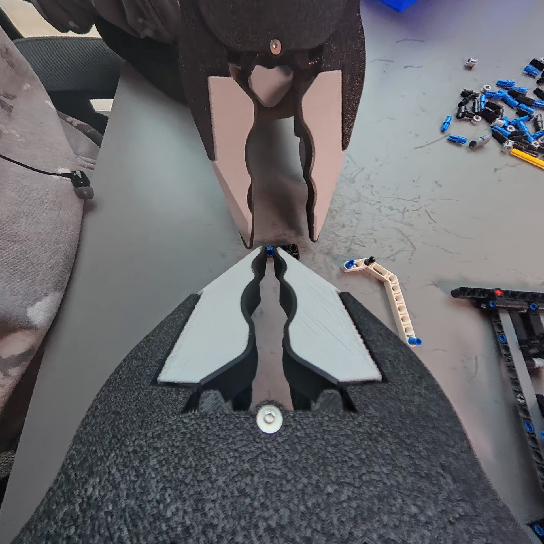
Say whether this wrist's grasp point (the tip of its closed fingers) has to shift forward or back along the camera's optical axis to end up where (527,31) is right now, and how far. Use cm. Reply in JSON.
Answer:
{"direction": "forward", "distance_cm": 11.4}

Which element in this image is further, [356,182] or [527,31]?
[527,31]

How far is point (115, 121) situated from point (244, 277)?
0.745 feet

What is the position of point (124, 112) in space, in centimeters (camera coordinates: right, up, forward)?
(-14.1, 15.3, 21.9)

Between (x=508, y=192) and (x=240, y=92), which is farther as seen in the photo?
(x=508, y=192)

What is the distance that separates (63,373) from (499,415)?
31.5cm

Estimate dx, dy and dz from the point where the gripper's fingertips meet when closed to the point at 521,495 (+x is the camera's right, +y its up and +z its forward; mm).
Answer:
(169, -165, 2)

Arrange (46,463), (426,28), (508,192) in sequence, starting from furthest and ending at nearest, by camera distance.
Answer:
(426,28)
(508,192)
(46,463)

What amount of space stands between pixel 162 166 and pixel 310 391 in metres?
0.220

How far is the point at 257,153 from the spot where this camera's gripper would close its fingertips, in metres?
0.116

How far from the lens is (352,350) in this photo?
7.2 centimetres

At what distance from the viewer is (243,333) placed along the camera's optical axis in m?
0.077

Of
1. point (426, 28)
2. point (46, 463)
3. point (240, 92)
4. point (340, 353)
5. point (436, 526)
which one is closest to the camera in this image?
point (436, 526)

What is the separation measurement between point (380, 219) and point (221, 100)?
0.153 m

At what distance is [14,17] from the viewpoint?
3.538 feet

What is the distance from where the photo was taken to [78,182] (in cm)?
17.9

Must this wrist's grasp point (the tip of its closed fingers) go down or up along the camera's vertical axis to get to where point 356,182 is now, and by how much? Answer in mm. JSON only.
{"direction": "up", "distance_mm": 68}

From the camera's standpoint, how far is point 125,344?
169 millimetres

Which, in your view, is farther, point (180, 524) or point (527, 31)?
point (527, 31)

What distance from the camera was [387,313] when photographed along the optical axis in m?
0.182

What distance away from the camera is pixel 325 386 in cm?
6.5

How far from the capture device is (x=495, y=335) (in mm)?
180

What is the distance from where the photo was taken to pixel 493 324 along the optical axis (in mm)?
179

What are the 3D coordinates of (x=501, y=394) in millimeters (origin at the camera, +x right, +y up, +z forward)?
(170, -91, 169)

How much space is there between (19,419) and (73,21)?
361 mm

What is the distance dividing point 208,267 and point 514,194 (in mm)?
288

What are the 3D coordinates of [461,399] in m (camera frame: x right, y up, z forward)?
(0.139, -0.094, 0.168)
